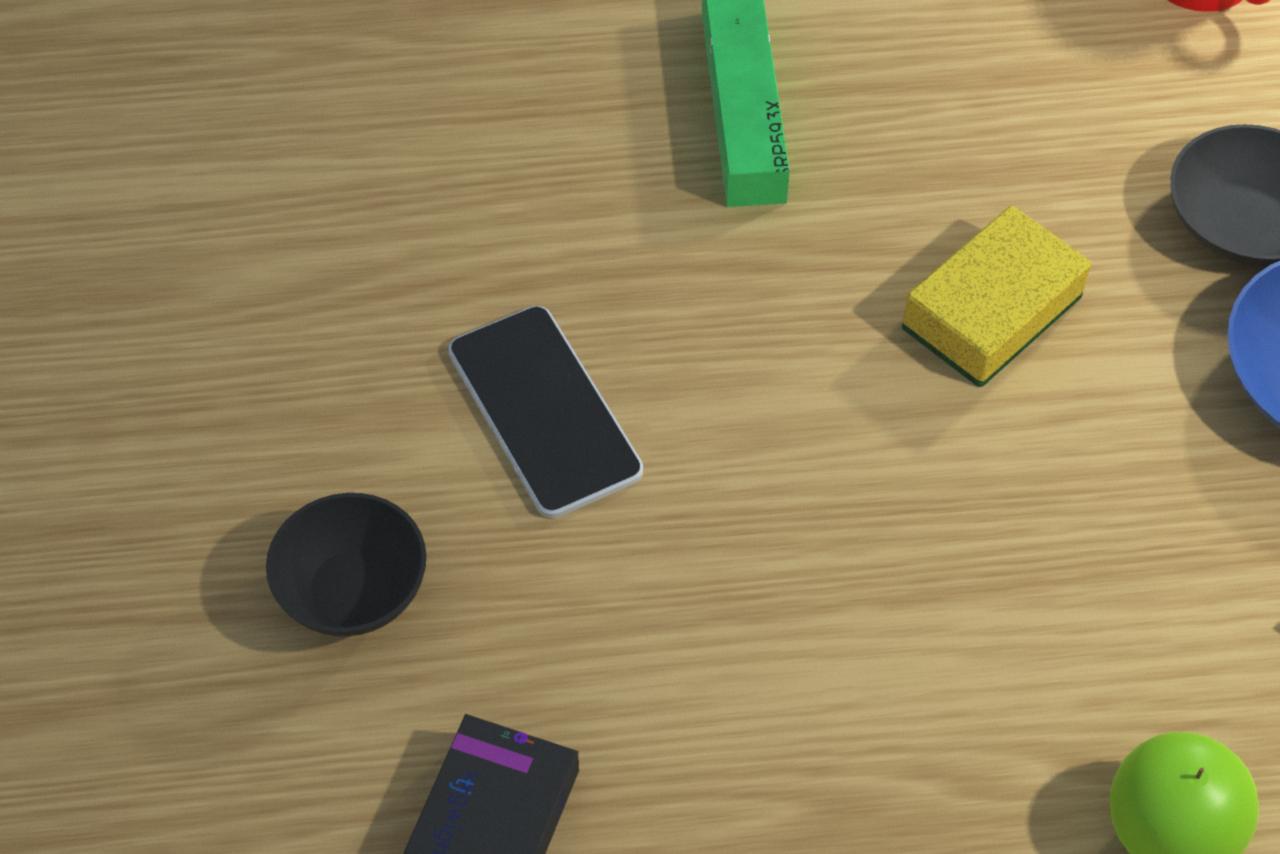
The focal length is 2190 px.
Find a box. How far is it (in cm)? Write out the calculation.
Position in the image: (746, 102)
Edge pixels: (714, 105), (778, 97)
Span in the image = sqrt((778 - 714)^2 + (105 - 97)^2) = 64 px
Real span ≈ 4.6 cm
Distance = focal length * real span / span in the image = 2190 * 4.6 / 64 = 157.4 cm
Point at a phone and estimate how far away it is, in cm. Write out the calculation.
Position in the image: (545, 411)
Edge pixels: (496, 438), (592, 383)
Span in the image = sqrt((592 - 496)^2 + (438 - 383)^2) = 111 px
Real span ≈ 7.5 cm
Distance = focal length * real span / span in the image = 2190 * 7.5 / 111 = 148.0 cm
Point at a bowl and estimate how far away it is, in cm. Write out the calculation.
Position in the image: (346, 564)
Edge pixels: (292, 617), (400, 509)
Span in the image = sqrt((400 - 292)^2 + (617 - 509)^2) = 153 px
Real span ≈ 9.5 cm
Distance = focal length * real span / span in the image = 2190 * 9.5 / 153 = 136.0 cm
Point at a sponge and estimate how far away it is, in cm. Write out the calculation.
Position in the image: (995, 295)
Edge pixels: (932, 351), (1058, 238)
Span in the image = sqrt((1058 - 932)^2 + (351 - 238)^2) = 169 px
Real span ≈ 11.7 cm
Distance = focal length * real span / span in the image = 2190 * 11.7 / 169 = 151.6 cm
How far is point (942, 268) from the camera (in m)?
1.471
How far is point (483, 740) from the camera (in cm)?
129.2
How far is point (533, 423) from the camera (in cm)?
143.9
